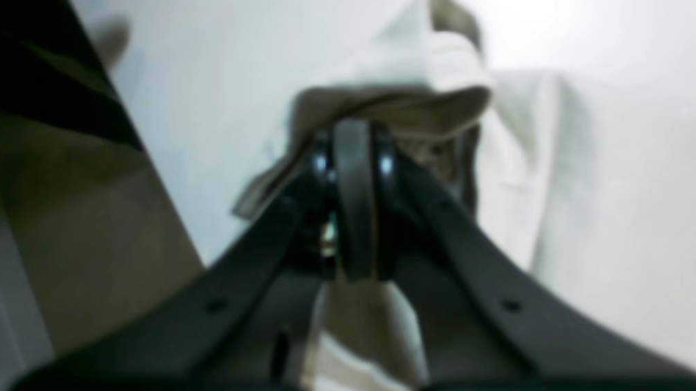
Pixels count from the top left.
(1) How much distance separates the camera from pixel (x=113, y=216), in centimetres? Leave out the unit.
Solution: 117.9
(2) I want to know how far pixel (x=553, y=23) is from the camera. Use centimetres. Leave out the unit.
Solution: 17.6
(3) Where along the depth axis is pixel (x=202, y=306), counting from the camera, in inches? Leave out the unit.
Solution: 2.4
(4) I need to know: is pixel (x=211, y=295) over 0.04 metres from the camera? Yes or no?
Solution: yes
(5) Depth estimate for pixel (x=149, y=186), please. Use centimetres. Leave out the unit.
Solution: 114.8
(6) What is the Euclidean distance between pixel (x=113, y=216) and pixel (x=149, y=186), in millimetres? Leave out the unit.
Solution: 152
